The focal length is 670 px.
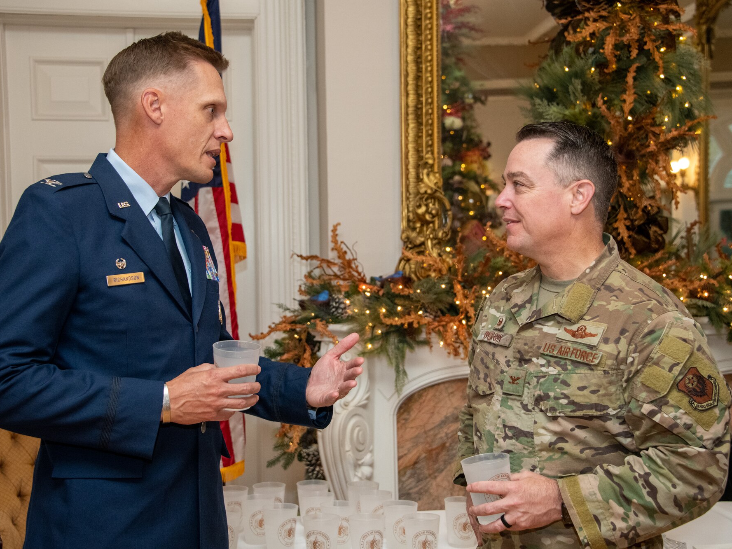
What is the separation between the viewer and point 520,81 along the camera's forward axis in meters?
3.22

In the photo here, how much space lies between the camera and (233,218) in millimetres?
3110

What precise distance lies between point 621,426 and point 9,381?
4.03ft

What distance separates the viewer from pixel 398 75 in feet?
10.9

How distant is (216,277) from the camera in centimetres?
168

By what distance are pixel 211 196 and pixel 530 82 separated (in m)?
1.58

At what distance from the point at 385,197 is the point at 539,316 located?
181 centimetres

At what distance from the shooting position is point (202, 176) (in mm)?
1602

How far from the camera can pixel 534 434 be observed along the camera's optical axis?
5.01ft

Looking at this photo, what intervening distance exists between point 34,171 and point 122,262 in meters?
2.39

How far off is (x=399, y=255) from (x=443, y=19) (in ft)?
3.86

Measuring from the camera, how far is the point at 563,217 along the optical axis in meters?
1.62

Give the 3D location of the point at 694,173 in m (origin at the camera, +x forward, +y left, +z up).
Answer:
(3.31, -1.60, 0.49)

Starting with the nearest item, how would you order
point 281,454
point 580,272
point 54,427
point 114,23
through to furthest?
1. point 54,427
2. point 580,272
3. point 281,454
4. point 114,23

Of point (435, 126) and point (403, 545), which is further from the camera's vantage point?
point (435, 126)

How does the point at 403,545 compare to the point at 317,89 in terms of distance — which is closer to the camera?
the point at 403,545

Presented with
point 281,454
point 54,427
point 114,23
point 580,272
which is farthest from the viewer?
point 114,23

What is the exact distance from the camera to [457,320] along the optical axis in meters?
2.75

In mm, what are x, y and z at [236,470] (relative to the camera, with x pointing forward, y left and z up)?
(2984, 580, -876)

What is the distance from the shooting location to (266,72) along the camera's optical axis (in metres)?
3.42

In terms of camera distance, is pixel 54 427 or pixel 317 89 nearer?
pixel 54 427

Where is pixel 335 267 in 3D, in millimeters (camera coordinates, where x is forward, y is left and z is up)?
(3267, 151, 36)

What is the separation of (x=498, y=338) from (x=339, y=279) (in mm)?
1416
